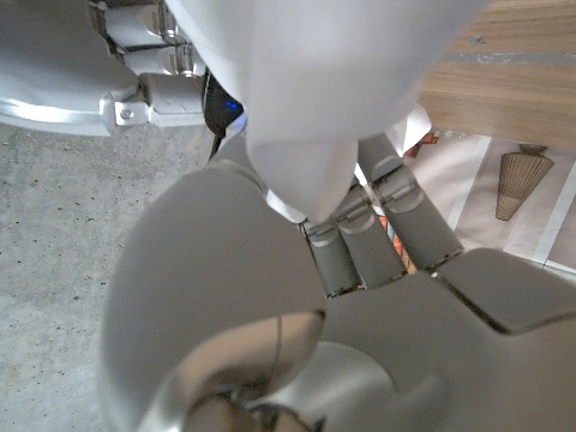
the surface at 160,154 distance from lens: 73.0 cm.
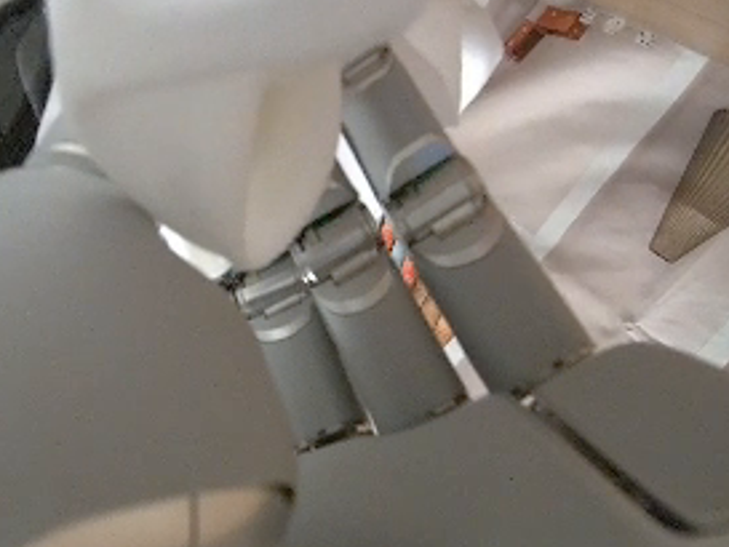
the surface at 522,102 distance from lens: 59.5 cm.
